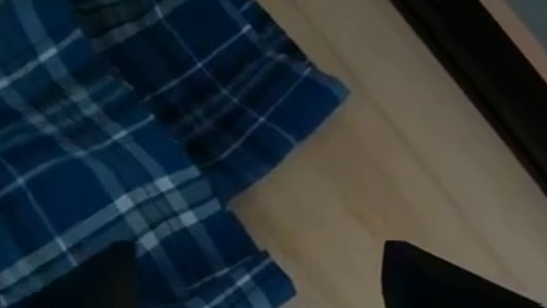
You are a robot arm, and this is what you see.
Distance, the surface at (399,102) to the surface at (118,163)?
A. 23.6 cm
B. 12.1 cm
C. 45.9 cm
B
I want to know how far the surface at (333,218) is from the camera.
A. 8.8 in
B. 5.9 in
A
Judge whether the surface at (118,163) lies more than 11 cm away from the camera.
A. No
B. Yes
B
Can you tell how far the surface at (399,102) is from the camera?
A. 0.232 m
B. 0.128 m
A
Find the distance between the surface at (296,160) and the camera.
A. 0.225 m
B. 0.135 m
A
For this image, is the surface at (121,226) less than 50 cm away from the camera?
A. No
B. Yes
B
